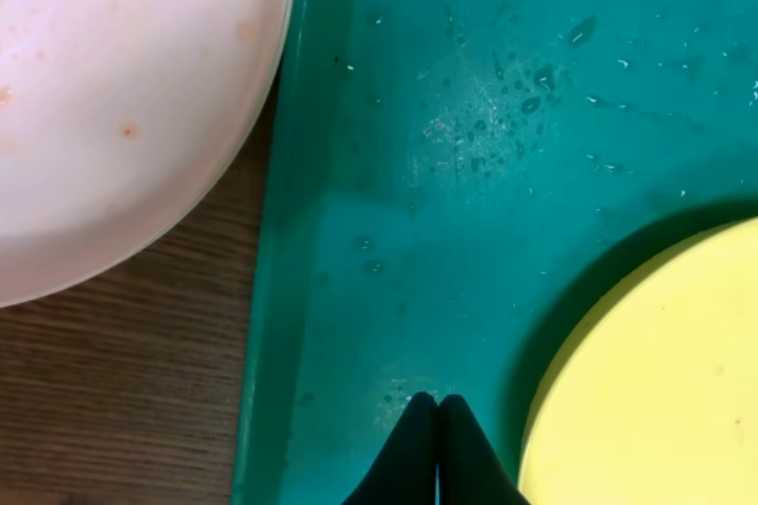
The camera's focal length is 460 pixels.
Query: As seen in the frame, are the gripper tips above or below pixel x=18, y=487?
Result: In the frame, the gripper tips are above pixel x=18, y=487.
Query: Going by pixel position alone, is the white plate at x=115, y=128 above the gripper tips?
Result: Yes.
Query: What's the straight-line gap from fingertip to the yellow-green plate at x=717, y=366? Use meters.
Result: roughly 0.125 meters
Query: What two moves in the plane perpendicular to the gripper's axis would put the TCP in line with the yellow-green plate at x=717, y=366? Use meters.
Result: It's 0.103 meters to the right and 0.038 meters down.
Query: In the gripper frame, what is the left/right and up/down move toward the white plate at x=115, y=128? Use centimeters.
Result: Aligning the claw with the white plate at x=115, y=128 in the gripper's own frame takes 8.6 centimeters to the left and 4.9 centimeters up.
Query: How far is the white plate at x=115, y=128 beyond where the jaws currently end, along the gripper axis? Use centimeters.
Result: 5.2 centimeters more.
